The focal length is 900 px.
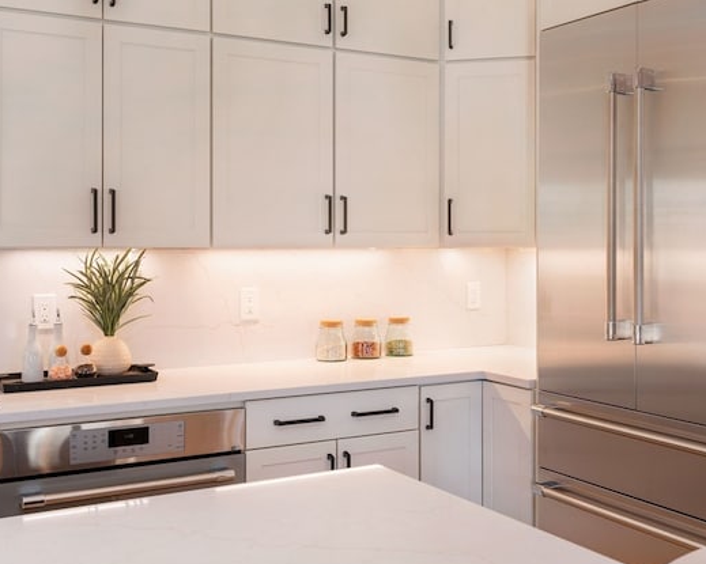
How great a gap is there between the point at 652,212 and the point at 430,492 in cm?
140

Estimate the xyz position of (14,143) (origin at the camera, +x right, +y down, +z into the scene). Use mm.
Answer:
(-1021, -419, 2735)

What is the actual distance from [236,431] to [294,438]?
203mm

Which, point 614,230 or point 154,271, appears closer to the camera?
point 614,230

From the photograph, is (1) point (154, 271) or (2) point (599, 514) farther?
(1) point (154, 271)

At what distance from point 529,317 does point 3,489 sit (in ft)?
7.44

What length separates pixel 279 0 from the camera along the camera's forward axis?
3136mm

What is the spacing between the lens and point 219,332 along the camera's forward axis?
11.2ft

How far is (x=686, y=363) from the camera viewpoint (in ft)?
8.15

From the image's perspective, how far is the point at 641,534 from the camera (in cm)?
263

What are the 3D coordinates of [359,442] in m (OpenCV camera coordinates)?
(0.02, 0.54, 3.03)

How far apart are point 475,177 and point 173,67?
3.96ft

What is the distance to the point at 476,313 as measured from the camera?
396 centimetres

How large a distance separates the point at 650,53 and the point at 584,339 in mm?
895

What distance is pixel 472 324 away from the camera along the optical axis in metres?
3.95

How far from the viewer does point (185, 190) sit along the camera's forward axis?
2.99 metres

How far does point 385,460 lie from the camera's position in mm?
3086

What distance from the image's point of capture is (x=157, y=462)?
270cm

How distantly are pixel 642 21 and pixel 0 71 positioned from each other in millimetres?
1916

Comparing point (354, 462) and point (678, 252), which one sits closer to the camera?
point (678, 252)

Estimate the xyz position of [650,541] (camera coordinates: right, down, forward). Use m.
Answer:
(0.86, 0.75, 2.60)
